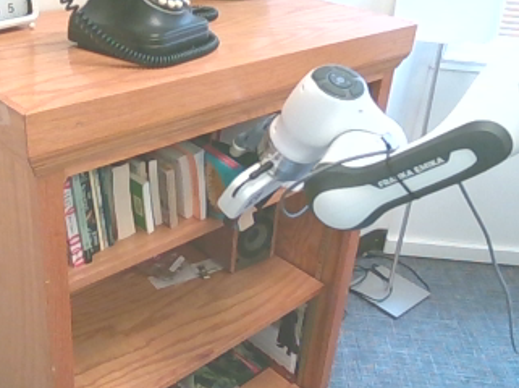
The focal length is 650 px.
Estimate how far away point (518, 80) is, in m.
0.67
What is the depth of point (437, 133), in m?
0.71
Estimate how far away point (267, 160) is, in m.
0.94
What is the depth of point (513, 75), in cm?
67.5
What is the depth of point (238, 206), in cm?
94.2
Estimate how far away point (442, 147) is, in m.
0.70
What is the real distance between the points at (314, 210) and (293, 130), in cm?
11.8
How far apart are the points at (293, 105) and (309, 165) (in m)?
0.10
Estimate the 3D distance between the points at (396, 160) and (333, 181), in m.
0.08
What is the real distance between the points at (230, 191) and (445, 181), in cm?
31.1
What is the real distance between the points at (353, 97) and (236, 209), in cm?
23.7
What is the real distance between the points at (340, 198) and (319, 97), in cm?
13.2
